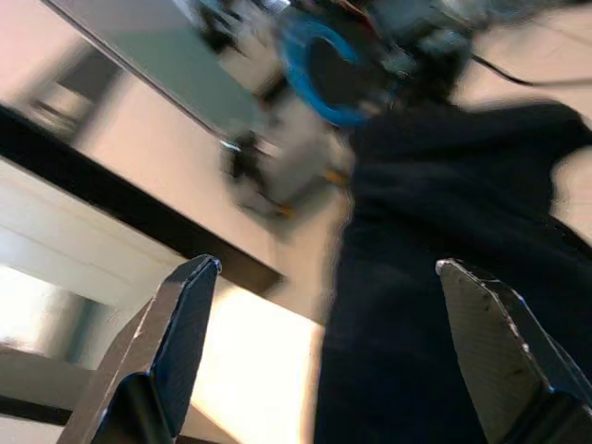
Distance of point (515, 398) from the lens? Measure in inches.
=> 2.8
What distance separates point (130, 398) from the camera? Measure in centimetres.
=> 6.5
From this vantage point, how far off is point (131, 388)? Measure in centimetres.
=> 6.5
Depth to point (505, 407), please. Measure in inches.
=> 2.9
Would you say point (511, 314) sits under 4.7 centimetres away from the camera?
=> No.
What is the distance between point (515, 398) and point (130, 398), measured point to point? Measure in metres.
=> 0.071
